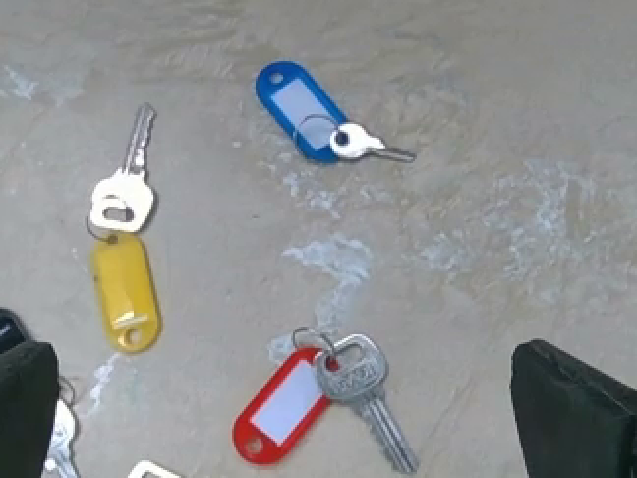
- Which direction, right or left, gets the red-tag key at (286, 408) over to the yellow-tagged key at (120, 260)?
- left
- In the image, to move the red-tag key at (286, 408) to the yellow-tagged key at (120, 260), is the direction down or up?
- up
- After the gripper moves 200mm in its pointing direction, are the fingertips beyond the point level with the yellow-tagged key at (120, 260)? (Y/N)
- Y
